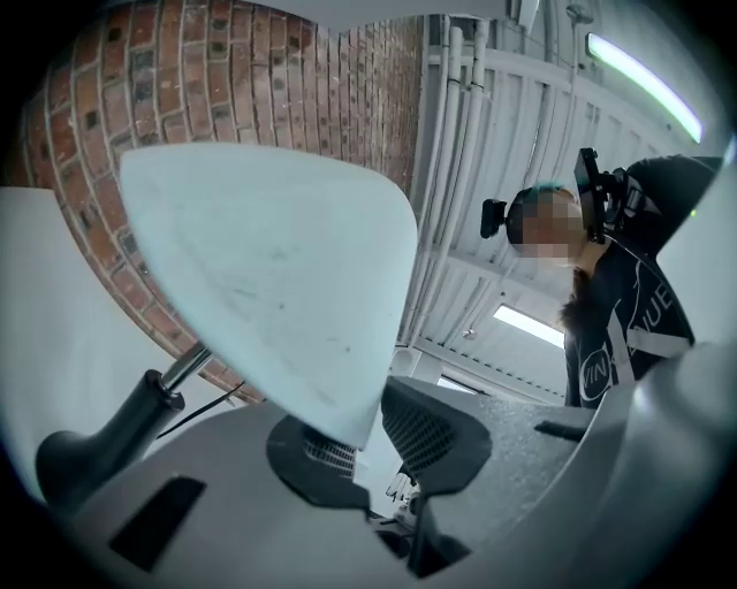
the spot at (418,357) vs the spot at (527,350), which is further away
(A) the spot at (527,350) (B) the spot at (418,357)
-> A
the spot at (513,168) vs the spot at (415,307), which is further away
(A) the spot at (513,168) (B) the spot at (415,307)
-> B
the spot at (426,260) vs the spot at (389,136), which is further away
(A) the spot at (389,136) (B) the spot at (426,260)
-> B
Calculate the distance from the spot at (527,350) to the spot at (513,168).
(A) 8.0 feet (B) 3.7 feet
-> A
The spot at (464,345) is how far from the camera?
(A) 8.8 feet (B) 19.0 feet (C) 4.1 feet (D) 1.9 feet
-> A
